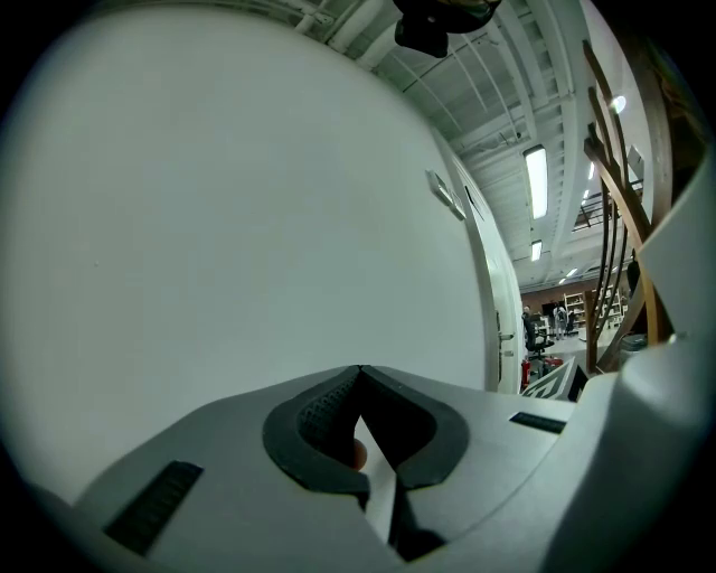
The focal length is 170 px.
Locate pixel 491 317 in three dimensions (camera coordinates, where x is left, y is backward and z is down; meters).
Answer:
(-0.461, -0.491, 0.107)

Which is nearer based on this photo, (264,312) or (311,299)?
(264,312)

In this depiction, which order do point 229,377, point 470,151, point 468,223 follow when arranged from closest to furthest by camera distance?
1. point 229,377
2. point 468,223
3. point 470,151

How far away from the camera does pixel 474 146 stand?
0.983 m

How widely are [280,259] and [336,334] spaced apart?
0.083 meters

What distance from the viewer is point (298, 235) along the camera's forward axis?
0.147 m

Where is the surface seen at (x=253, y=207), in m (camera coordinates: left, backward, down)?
(0.091, -0.125, -0.068)

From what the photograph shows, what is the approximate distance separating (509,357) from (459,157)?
1582 mm

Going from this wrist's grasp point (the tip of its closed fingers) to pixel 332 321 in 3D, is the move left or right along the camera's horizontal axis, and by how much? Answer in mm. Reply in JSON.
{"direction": "left", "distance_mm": 31}

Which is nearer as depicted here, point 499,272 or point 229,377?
point 229,377

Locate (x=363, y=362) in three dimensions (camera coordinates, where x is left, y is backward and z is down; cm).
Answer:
(-0.5, -16.3, 7.7)

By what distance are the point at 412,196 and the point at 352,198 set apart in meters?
0.173

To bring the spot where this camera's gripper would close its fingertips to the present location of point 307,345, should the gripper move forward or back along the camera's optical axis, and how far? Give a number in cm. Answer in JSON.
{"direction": "forward", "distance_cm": 2.3}

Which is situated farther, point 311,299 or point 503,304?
point 503,304

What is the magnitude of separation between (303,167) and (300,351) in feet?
0.633

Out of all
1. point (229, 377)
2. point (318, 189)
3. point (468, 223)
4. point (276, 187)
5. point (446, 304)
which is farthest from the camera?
point (468, 223)

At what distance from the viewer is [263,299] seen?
0.392 feet

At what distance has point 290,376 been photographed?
11.9 centimetres

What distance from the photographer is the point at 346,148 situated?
0.217m

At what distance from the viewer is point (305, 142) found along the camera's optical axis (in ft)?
0.567

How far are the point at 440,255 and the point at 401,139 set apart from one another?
34.8cm

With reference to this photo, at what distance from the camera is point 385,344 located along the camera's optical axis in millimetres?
187

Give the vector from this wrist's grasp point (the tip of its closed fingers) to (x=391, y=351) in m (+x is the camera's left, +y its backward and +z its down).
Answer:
(-0.031, -0.080, 0.024)

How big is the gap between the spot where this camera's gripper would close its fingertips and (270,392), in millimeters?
66

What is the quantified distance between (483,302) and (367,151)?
563 millimetres

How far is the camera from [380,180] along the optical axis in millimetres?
252

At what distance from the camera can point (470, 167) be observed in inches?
52.02
